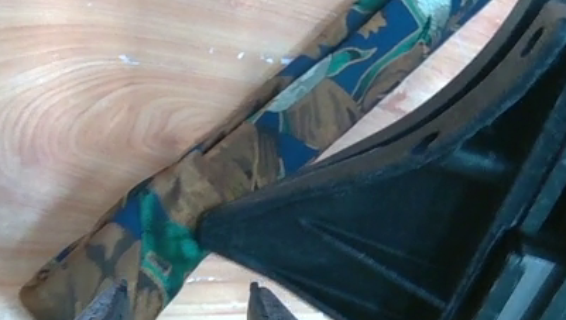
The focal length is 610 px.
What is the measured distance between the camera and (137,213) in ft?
0.658

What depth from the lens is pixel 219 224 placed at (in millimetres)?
195

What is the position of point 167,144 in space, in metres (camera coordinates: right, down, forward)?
(-0.044, -0.006, 0.229)

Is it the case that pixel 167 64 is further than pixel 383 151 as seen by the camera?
Yes

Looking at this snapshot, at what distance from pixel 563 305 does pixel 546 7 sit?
0.068 m

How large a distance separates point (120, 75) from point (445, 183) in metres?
0.118

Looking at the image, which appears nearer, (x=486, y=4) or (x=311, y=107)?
(x=311, y=107)

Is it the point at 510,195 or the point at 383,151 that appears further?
the point at 383,151

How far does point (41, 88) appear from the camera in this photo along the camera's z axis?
19.6cm

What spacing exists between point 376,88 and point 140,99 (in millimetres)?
118

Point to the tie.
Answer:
[115, 254]

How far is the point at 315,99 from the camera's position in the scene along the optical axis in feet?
0.868

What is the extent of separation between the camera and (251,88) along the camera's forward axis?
0.259 metres

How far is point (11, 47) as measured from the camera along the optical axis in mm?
190

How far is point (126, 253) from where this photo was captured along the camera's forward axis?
0.615ft

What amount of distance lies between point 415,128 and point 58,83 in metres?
0.115

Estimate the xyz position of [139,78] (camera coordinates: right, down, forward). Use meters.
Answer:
(-0.053, -0.030, 0.222)

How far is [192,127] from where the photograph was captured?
0.779 ft
